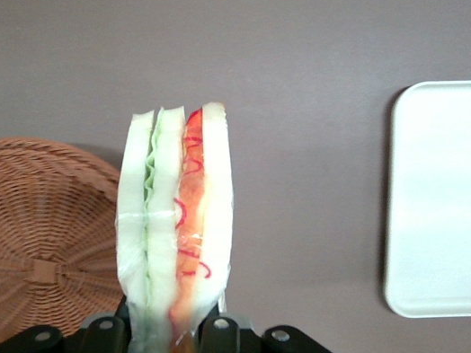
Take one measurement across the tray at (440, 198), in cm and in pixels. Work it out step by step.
True size ≈ 27.0 cm
Opposite edges: (434, 82), (434, 317)
Apparent size = 317 − 82 = 235 px
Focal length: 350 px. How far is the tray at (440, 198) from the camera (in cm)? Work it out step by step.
Distance = focal length × true size ÷ apparent size = 350 × 27.0 ÷ 235 = 40.2 cm
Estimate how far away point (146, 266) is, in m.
0.12
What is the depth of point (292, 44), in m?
0.37
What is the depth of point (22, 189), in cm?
37.1
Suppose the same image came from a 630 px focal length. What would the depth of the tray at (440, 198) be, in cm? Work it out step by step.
Distance = focal length × true size ÷ apparent size = 630 × 27.0 ÷ 235 = 72.4 cm
